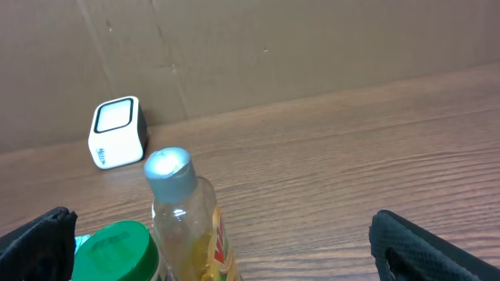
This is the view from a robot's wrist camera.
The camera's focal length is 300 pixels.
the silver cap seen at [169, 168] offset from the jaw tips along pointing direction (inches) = 3
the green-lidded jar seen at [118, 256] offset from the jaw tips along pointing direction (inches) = 4
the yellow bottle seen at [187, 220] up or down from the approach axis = down
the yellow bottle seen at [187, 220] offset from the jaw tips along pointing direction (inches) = 3
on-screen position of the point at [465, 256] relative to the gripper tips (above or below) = below
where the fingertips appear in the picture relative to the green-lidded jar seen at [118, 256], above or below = above
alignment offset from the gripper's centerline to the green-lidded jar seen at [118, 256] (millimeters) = 89 left and 127 down
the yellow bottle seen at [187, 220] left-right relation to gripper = left
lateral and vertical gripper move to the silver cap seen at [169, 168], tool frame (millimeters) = 38 left and 35 down
